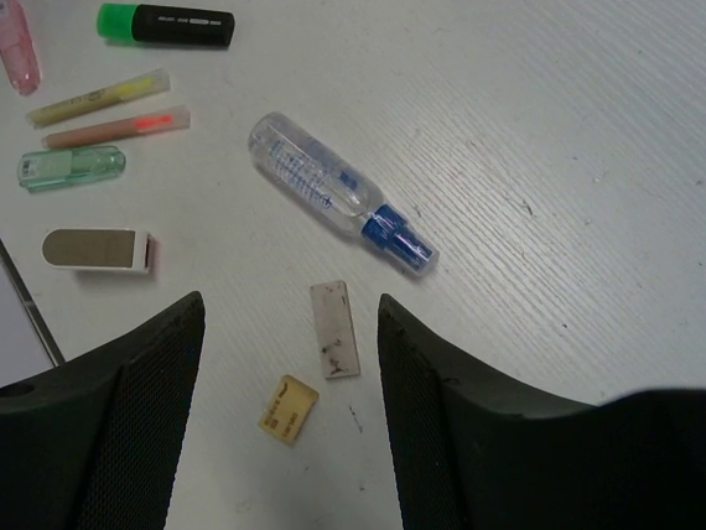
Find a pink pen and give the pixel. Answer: (118, 129)
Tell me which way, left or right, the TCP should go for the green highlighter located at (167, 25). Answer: left
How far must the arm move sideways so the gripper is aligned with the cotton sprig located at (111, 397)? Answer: no cotton sprig visible
